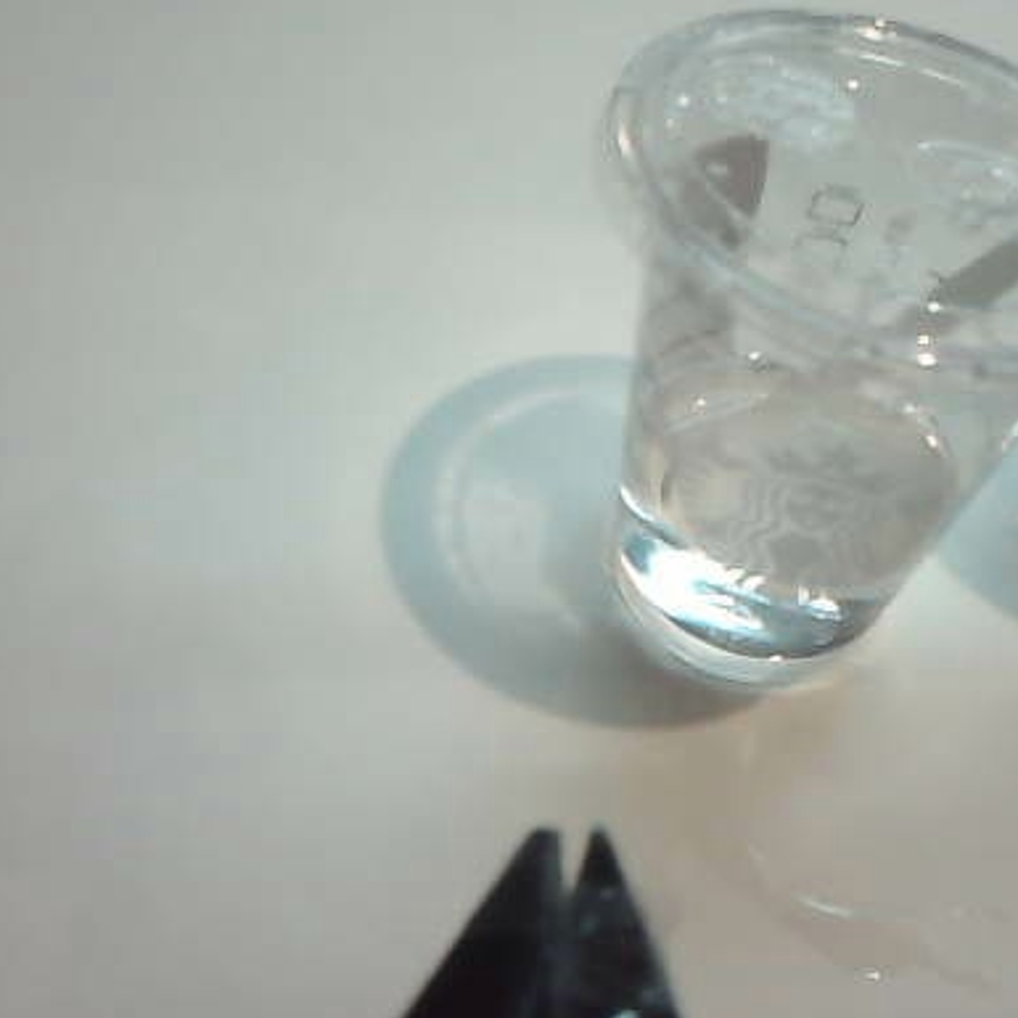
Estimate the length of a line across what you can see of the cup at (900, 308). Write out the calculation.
True size ≈ 10.0 cm
Endpoints: (893, 21), (907, 573)
Apparent size = √((907 − 893)² + (573 − 21)²) = 552 px
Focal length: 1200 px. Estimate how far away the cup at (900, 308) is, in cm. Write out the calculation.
Depth = focal length × true size / apparent size = 1200 × 10.0 / 552 = 21.7 cm
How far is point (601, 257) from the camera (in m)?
0.333
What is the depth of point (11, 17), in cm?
35.4
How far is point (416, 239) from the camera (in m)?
0.322
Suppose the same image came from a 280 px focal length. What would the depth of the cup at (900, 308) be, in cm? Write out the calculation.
Depth = focal length × true size / apparent size = 280 × 10.0 / 552 = 5.1 cm
